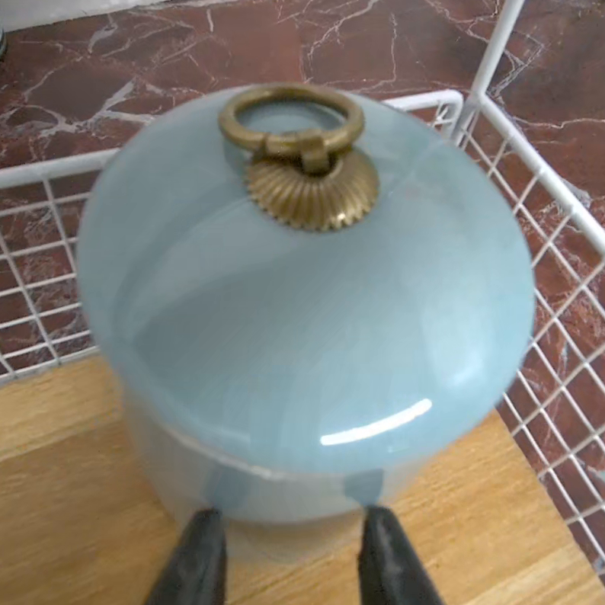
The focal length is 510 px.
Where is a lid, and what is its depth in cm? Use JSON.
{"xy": [319, 352], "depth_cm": 6.8}
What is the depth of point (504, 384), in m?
0.075
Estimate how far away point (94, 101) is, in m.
0.250
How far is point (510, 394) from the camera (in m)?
0.188
